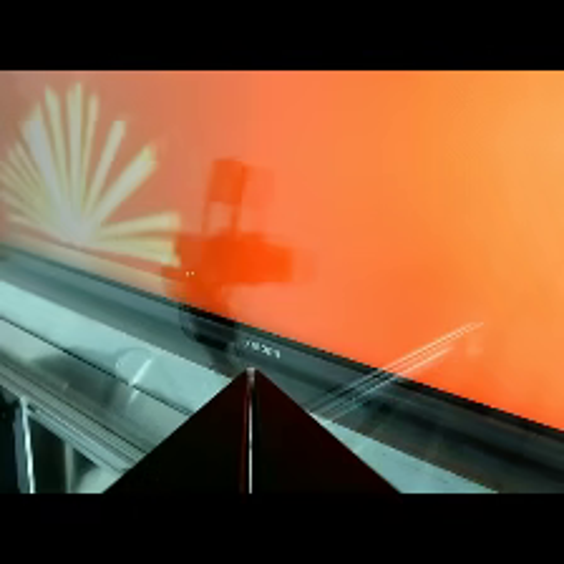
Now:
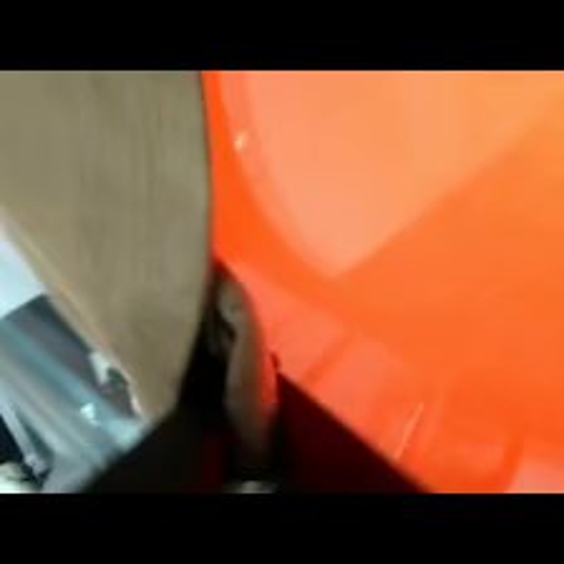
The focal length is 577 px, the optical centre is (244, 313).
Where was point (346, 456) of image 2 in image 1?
on the gripper
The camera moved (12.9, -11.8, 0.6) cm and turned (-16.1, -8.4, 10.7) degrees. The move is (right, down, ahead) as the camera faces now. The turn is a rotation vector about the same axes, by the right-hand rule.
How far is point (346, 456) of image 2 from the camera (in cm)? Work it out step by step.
Same point in image 1: it moves with the camera, so can't triangulate
Estimated depth ≈ 14.1 cm
